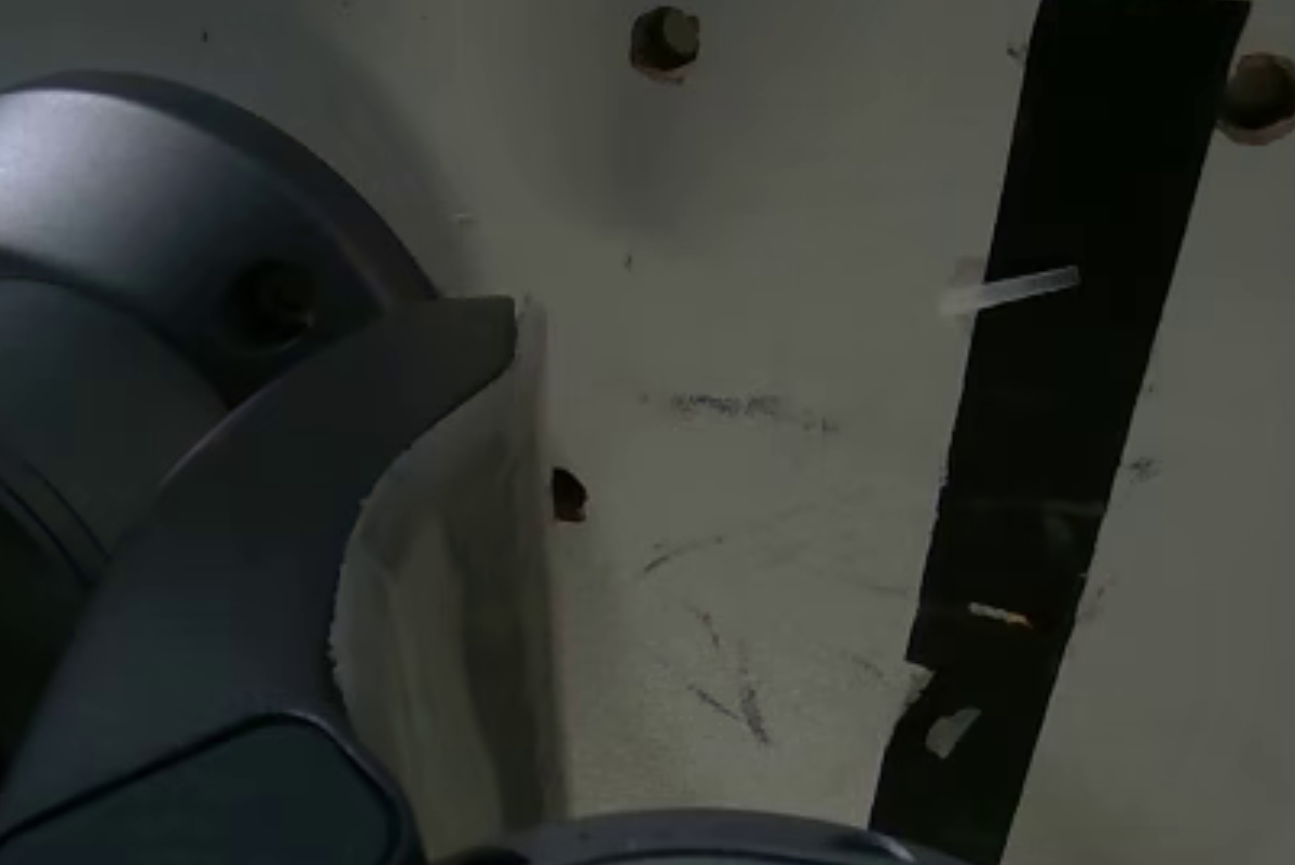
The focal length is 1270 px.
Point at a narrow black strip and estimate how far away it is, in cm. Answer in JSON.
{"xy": [1128, 66], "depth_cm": 13.6}
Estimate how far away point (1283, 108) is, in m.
0.13
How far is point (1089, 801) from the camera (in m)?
0.18
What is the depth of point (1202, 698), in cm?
16.9
